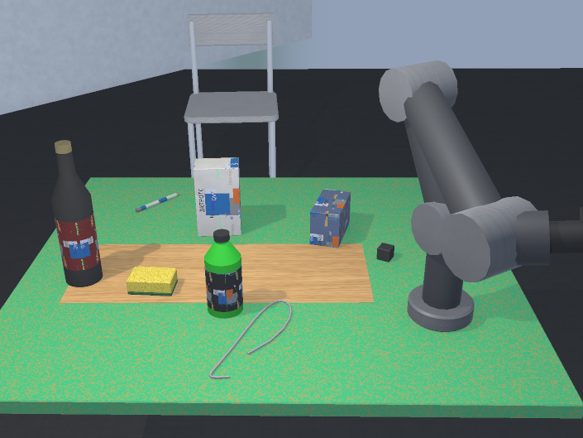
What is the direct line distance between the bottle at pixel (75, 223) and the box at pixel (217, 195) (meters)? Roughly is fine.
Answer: 0.3 m
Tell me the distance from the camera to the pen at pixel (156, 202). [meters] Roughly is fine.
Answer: 1.7 m
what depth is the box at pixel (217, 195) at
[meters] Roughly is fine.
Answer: 1.6 m
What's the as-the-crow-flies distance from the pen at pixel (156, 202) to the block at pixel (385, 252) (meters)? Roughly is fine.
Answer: 0.6 m
